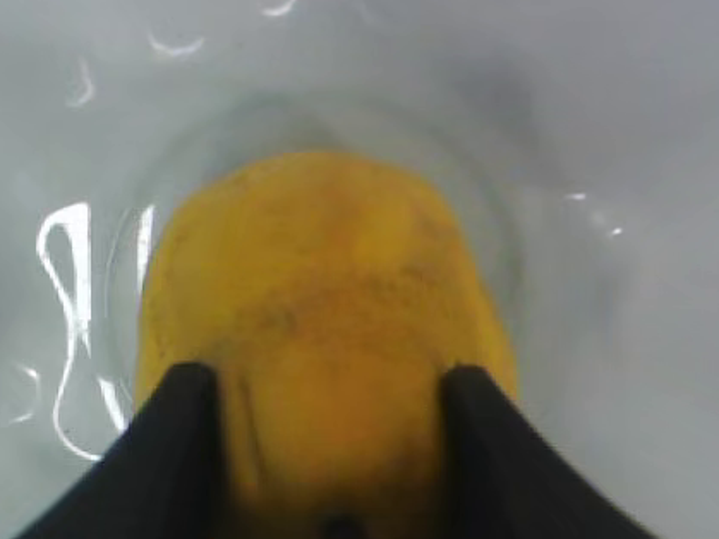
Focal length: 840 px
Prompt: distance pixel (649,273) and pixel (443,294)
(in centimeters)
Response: It comes to 7.9 cm.

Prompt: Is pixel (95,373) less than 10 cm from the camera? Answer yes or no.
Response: No.

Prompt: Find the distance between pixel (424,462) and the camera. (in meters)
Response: The depth is 0.105 m.

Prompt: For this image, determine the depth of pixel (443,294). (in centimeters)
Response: It's 12.9 cm away.

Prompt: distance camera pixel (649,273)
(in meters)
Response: It's 0.190 m away.

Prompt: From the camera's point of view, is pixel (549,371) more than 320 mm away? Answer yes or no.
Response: No.

